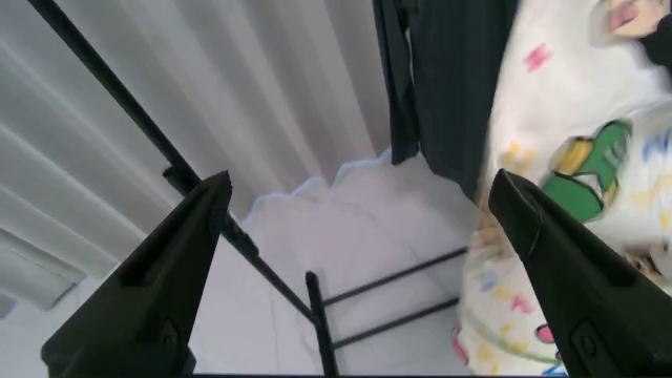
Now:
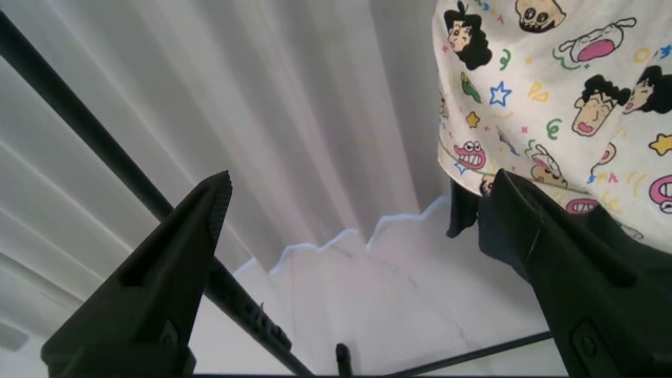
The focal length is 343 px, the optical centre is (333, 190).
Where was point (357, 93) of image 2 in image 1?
[308, 43]
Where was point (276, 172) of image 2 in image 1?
[240, 123]
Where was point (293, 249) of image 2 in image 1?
[264, 199]
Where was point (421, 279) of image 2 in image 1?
[378, 212]
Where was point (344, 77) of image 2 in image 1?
[295, 27]
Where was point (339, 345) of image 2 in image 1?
[308, 274]
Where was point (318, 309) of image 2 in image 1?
[289, 247]
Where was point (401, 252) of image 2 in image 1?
[361, 192]
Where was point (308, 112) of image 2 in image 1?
[264, 63]
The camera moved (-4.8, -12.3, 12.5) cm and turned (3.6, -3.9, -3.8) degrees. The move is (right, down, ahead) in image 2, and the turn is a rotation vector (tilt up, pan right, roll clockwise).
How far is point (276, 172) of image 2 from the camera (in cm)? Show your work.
In image 1: (240, 123)
Lens distortion: small
With the camera's turn undone = (240, 123) rotated by (-3.6, 3.9, 3.8) degrees = (269, 141)
Disparity in y = 141 - 172 = -31 px
Pixels from centre = 141 - 190 = -49 px
Depth = (focal length × move down - pixels from centre × move ahead) / disparity = (343 × (-12.3) - (-49) × 12.5) / (-31) = (-4218.9 - (-612.5)) / (-31) = -3606.4 / (-31) = 116.3 cm
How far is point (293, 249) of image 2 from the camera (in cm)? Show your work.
In image 1: (264, 199)
Lens distortion: small
With the camera's turn undone = (264, 199) rotated by (-3.6, 3.9, 3.8) degrees = (287, 217)
Disparity in y = 217 - 249 = -32 px
Pixels from centre = 217 - 190 = 27 px
Depth = (focal length × move down - pixels from centre × move ahead) / disparity = (343 × (-12.3) - 27 × 12.5) / (-32) = (-4218.9 - 337.5) / (-32) = -4556.4 / (-32) = 142.4 cm
